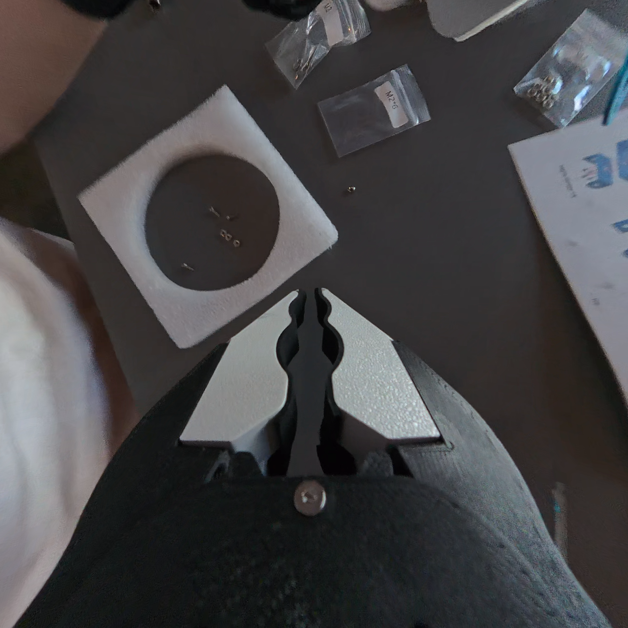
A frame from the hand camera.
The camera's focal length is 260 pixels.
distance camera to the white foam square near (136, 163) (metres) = 0.165
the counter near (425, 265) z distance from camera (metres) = 0.161
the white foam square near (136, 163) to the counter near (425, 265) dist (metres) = 0.190
